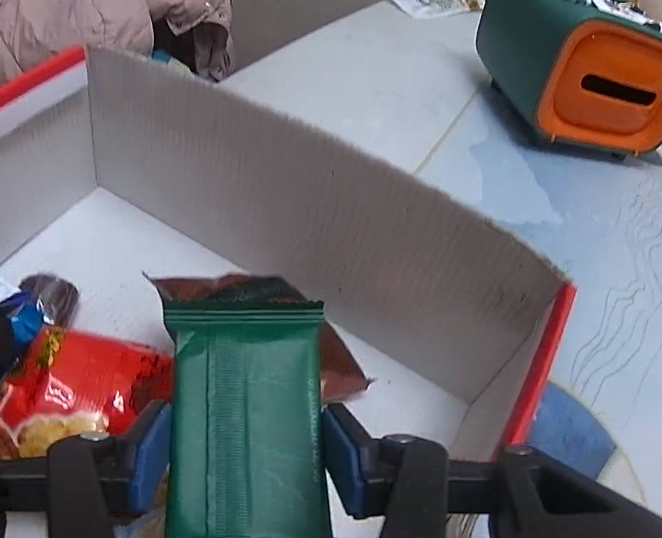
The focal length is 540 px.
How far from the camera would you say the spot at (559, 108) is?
About 17.1 in.

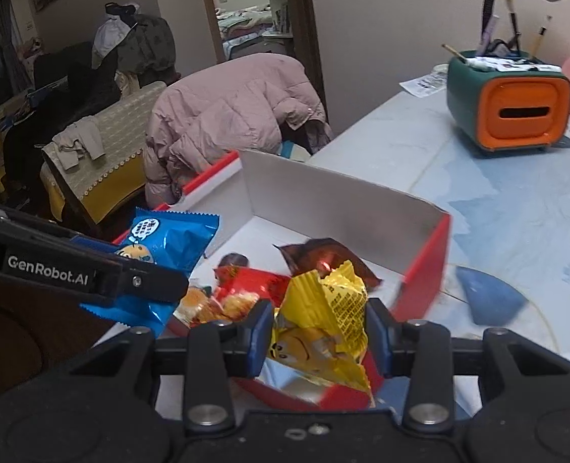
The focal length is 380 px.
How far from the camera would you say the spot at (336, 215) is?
About 16.4 in.

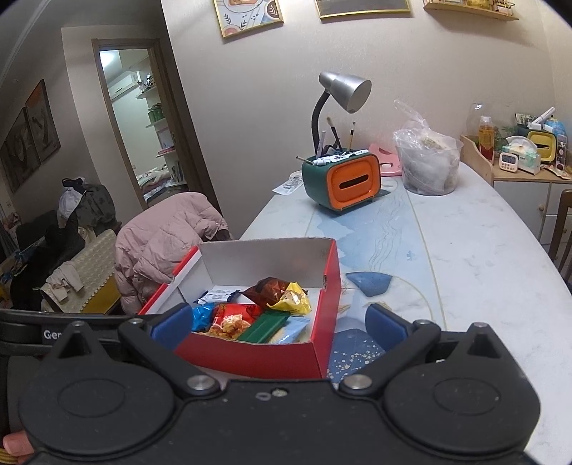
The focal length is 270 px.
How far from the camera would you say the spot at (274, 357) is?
About 11.5 in.

